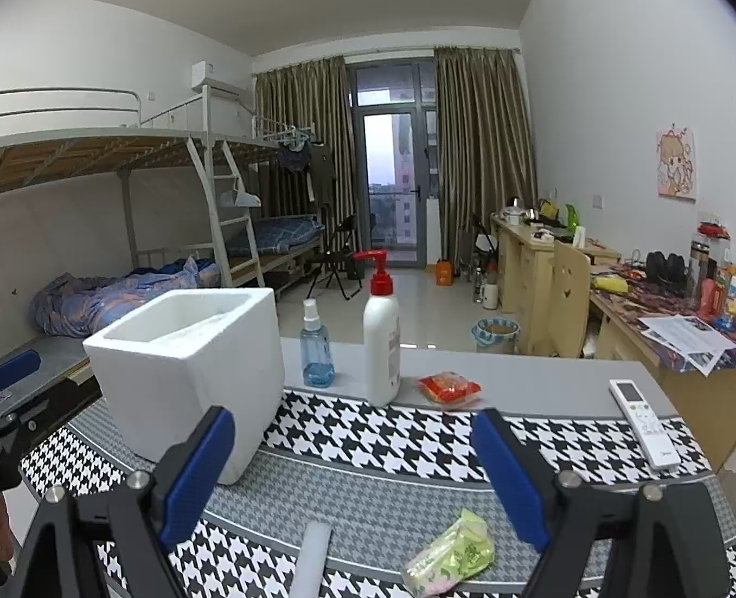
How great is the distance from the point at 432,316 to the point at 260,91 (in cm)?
361.1

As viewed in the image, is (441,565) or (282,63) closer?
(441,565)

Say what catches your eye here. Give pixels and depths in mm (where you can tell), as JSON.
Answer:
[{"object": "blue spray bottle", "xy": [315, 352], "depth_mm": 460}, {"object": "white remote", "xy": [645, 423]}, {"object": "white pump bottle", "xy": [382, 341], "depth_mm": 392}, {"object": "white foam strip", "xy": [309, 574], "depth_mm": 191}, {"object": "green soft packet", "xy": [453, 555], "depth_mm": 187}, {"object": "red snack packet", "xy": [450, 387], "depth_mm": 413}]

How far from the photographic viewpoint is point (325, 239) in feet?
12.937

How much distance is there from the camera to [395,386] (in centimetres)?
42.9

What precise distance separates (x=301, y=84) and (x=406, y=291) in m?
2.873

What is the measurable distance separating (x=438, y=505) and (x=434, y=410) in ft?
0.503

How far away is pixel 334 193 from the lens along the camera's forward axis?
150.08 inches

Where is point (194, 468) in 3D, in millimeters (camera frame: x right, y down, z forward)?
(-48, 46, 74)

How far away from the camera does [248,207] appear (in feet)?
6.973

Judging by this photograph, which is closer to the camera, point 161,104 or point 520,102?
point 161,104

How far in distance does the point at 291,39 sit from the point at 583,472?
4.657 meters

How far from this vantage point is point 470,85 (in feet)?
10.108

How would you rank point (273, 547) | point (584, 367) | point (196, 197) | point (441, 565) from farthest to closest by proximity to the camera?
point (196, 197)
point (584, 367)
point (273, 547)
point (441, 565)

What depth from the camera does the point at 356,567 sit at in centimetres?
20.6

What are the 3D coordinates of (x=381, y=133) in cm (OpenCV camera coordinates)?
(18.1, -201.2, 369.2)

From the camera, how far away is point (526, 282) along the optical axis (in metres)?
1.827

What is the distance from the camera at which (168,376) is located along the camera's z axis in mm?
241
